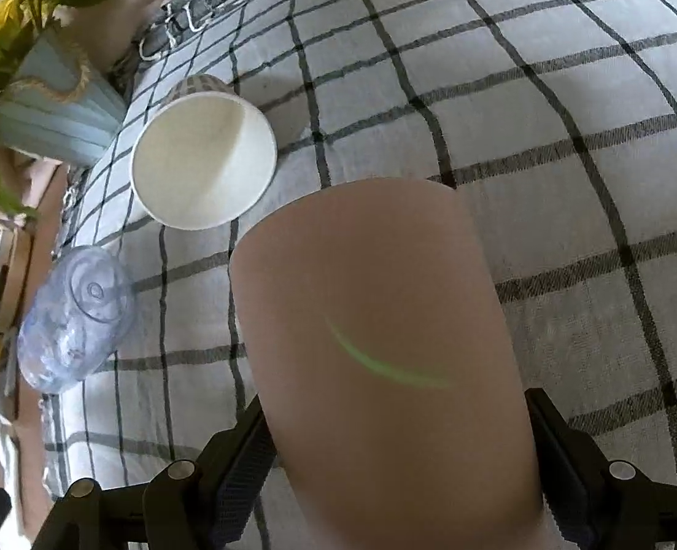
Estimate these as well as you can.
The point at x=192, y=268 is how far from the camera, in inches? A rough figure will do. 8
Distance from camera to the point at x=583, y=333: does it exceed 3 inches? yes
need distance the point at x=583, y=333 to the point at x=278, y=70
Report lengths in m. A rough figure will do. 0.24
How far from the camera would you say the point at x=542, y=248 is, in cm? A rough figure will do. 12
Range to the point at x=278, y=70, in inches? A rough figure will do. 9
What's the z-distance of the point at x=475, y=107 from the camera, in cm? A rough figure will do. 15
